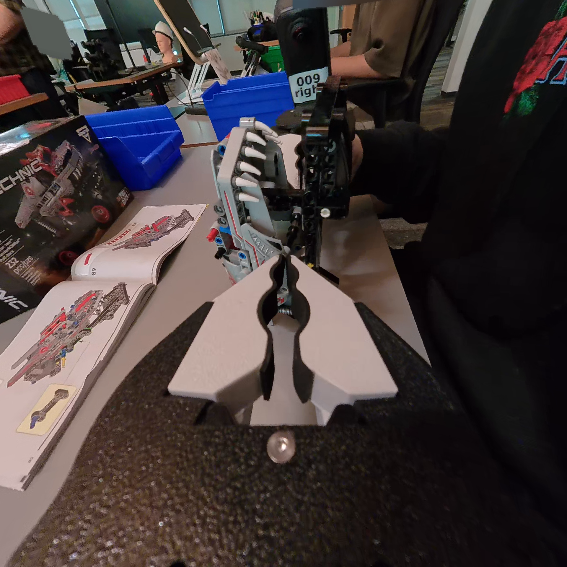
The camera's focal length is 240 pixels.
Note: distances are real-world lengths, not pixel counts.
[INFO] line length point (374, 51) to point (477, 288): 102.4cm
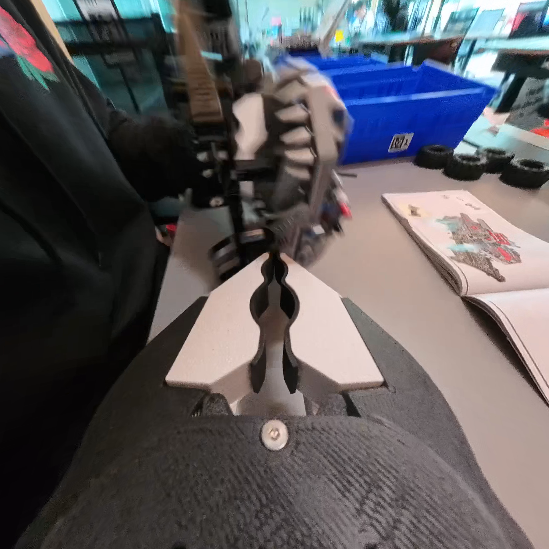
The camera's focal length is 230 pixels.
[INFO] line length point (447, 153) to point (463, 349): 37.3cm
